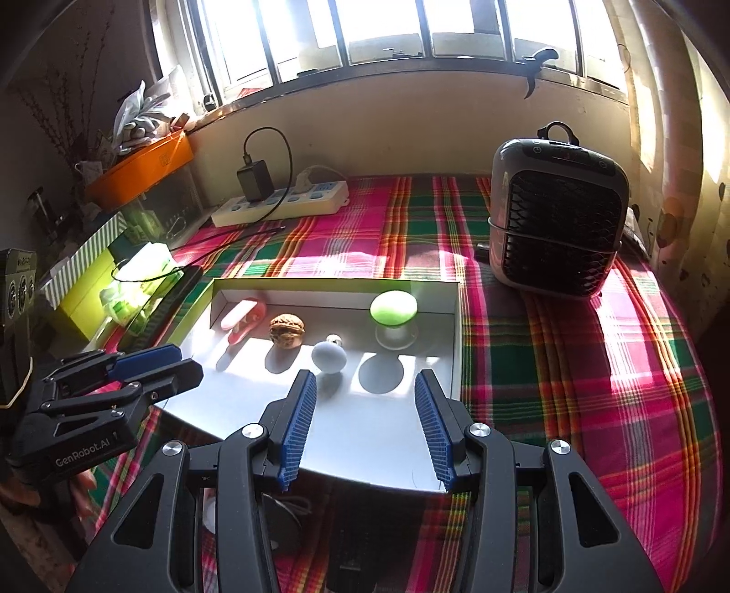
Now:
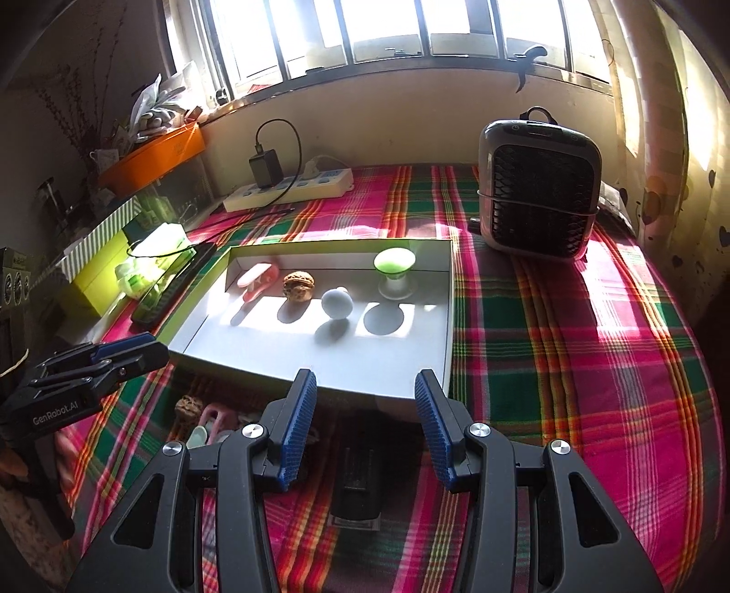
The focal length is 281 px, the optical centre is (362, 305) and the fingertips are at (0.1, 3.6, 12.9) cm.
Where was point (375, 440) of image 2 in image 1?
[370, 522]
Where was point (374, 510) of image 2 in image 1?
[368, 587]
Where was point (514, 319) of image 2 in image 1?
[525, 373]
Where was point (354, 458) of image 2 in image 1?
[348, 539]
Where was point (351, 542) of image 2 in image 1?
out of view
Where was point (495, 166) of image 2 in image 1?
[511, 194]
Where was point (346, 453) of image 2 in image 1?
[340, 535]
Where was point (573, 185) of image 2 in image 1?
[597, 219]
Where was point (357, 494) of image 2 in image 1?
[352, 573]
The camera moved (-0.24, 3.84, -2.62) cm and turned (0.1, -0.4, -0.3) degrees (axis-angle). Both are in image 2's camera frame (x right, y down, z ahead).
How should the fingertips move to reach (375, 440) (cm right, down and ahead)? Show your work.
Same point in image 1: (370, 522)
Lens distortion: too large to triangulate
Depth by eye: about 14.4 cm
Right of the camera: about 0.7 cm
Down from the camera: about 7.5 cm
From the fingertips = (right, down, depth) - fingertips = (0.7, 7.5, 14.4) - (0.1, 3.6, 12.9) = (0.6, 3.9, 1.5) cm
Between the fingers? no
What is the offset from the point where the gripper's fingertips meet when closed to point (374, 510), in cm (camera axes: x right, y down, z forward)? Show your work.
Same point in image 1: (368, 587)
Lens distortion: too large to triangulate
Depth by eye: about 11.4 cm
Right of the camera: about 0.6 cm
Down from the camera: about 10.3 cm
From the fingertips = (right, down, depth) - fingertips = (0.6, 10.3, 11.4) - (0.1, 3.6, 12.9) = (0.5, 6.7, -1.5) cm
Between the fingers? no
